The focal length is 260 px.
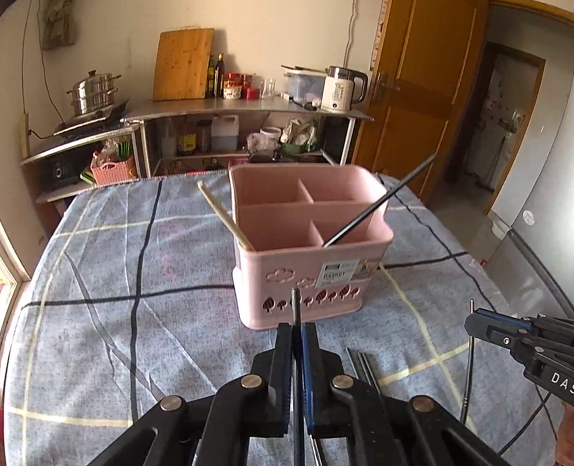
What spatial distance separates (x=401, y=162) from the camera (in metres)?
1.56

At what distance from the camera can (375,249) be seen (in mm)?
236

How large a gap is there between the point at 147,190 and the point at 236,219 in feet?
1.13

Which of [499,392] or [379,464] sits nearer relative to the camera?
[379,464]

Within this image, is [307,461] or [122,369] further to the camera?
[122,369]

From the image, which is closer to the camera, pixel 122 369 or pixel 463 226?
pixel 122 369

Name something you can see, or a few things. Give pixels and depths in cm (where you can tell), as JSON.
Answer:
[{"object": "black stick", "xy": [377, 205], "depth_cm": 19.4}, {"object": "black chopstick", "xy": [296, 306]}, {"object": "basket", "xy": [310, 259], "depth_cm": 21.9}]

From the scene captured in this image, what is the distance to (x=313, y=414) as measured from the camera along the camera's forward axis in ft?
0.21

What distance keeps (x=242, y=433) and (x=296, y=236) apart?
8.08 inches

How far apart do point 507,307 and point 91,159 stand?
165.2cm

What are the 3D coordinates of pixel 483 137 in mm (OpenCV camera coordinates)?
(2570, -1389, 2555)

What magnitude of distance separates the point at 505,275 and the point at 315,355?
1068 mm

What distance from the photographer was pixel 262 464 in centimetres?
15.1

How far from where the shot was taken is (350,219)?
0.854 feet

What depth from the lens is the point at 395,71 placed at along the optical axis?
1.15 meters

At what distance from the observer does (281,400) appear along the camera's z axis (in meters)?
0.07

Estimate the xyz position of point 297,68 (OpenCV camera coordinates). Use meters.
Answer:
(0.046, -0.907, 1.210)

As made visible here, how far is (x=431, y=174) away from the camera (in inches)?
66.22
